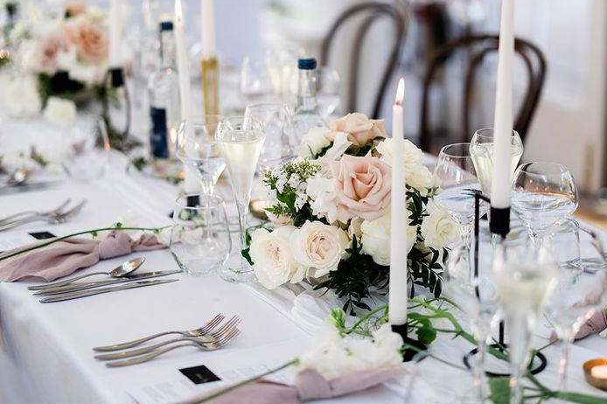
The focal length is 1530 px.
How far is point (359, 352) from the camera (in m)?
1.629
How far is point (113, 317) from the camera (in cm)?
184.6
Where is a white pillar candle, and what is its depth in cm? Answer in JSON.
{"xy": [505, 88], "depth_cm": 157.4}
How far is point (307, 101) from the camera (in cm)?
225.7
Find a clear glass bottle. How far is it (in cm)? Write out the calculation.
Pixel: (164, 105)
Endpoints: (164, 173), (166, 21)
Span in pixels = sqrt((166 - 164)^2 + (173 - 21)^2) = 152 px
Actual span ≈ 24.6 cm
Depth = focal length * actual span / span in pixels = 1530 * 24.6 / 152 = 247.6 cm
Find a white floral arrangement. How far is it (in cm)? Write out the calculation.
Pixel: (347, 214)
Endpoints: (251, 235), (431, 200)
Span in pixels = sqrt((431 - 251)^2 + (235 - 200)^2) = 183 px
Actual span ≈ 21.5 cm
Depth = focal length * actual span / span in pixels = 1530 * 21.5 / 183 = 179.8 cm
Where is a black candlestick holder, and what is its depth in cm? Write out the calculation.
Pixel: (501, 231)
Endpoints: (482, 192), (508, 376)
Span in pixels = sqrt((508 - 482)^2 + (376 - 192)^2) = 186 px
Actual span ≈ 19.7 cm
Depth = focal length * actual span / span in pixels = 1530 * 19.7 / 186 = 162.0 cm
